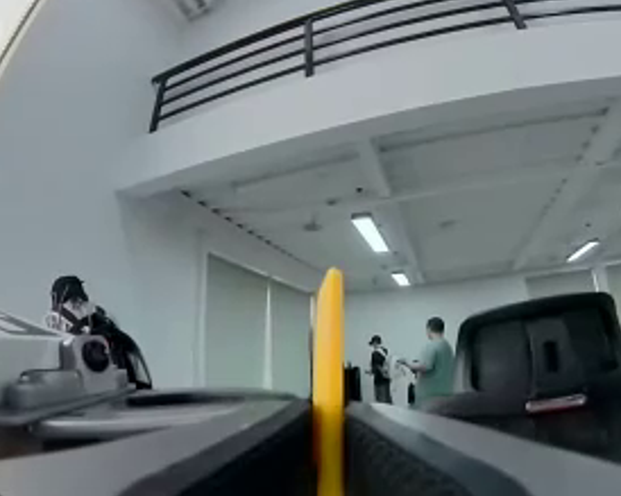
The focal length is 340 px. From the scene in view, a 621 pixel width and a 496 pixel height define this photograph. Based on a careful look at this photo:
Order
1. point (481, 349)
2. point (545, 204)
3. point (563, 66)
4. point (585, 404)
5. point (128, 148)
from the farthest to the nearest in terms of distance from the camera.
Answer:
point (545, 204) > point (128, 148) > point (563, 66) > point (481, 349) > point (585, 404)

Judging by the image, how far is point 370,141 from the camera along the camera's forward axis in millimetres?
2294

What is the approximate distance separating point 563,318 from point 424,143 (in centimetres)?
236.8

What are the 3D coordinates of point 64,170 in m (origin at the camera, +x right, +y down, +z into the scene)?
(-1.874, -0.573, 2.296)

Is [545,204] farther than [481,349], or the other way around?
[545,204]

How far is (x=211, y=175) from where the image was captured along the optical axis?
255.5cm

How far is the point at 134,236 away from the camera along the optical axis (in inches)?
112.66

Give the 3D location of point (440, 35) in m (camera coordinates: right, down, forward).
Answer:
(0.914, -1.539, 2.107)

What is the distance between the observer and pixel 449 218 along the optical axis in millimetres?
3803

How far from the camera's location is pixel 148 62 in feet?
9.97

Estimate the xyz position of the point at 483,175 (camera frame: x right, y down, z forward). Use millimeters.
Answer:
(1626, -687, 2939)

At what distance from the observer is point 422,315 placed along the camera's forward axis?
5.28 meters

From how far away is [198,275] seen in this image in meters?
3.49

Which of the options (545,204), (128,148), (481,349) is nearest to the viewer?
(481,349)

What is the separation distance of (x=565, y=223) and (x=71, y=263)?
5.24 metres

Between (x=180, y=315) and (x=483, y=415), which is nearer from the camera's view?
(x=483, y=415)

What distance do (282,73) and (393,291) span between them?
4.02 meters

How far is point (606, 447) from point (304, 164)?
272.4cm

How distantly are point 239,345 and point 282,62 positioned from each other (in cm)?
322.6

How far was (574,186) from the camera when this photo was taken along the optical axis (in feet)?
9.43

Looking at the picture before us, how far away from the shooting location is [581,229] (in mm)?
3875

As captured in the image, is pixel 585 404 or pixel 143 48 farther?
pixel 143 48

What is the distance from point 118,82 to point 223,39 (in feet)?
3.52
